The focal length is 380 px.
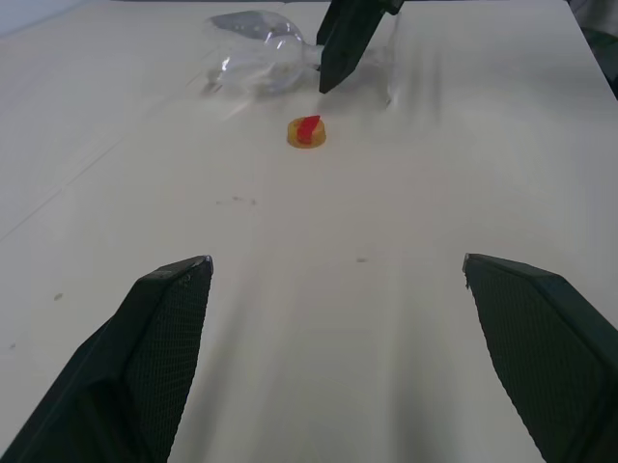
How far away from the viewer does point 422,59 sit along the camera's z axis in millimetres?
390

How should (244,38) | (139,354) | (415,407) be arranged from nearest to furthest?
(139,354), (415,407), (244,38)

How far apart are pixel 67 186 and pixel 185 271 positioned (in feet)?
0.809

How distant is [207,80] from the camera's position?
0.384 meters

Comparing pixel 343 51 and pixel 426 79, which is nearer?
pixel 343 51

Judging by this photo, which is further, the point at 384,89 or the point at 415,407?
the point at 384,89

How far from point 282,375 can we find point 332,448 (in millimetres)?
36

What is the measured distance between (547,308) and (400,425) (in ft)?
0.331

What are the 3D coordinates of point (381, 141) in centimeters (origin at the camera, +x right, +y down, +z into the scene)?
(5.6, -7.1, 29.0)

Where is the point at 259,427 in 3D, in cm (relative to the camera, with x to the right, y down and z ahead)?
(-1.9, 7.8, 15.1)

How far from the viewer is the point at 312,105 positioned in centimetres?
33.3

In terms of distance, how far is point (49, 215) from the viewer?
0.837ft

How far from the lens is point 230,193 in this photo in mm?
257

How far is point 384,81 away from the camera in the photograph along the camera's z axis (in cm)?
35.7

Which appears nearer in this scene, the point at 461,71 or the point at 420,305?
the point at 420,305

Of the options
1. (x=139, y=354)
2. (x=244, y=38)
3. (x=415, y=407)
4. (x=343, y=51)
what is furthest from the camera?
(x=244, y=38)

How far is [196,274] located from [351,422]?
9.9 centimetres

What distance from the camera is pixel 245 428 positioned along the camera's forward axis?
0.151m

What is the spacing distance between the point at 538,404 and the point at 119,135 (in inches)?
13.64

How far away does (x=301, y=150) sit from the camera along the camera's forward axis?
0.287m

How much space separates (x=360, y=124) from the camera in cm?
30.7

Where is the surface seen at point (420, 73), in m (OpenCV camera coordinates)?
(0.109, -0.155, 0.365)
